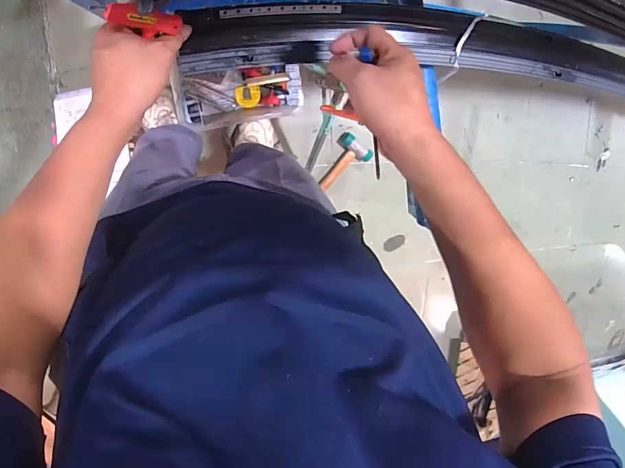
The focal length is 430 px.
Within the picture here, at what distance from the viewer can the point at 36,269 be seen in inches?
9.99

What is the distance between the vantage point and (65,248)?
27.6 centimetres

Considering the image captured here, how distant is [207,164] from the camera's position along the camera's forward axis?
4.020ft

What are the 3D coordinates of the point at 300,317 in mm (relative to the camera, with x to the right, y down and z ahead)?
(-6, 43, 218)

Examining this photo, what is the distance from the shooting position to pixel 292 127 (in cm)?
129.3

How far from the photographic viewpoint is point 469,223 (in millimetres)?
329

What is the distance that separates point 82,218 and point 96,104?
9.8 cm

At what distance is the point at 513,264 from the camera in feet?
1.04

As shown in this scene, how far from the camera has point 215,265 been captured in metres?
0.24

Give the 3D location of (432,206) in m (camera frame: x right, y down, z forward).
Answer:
(0.102, -0.026, 0.352)

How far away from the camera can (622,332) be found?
2374 millimetres

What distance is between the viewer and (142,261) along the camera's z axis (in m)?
0.27

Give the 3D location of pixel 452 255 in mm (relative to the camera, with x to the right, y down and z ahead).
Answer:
(121, 16, 354)
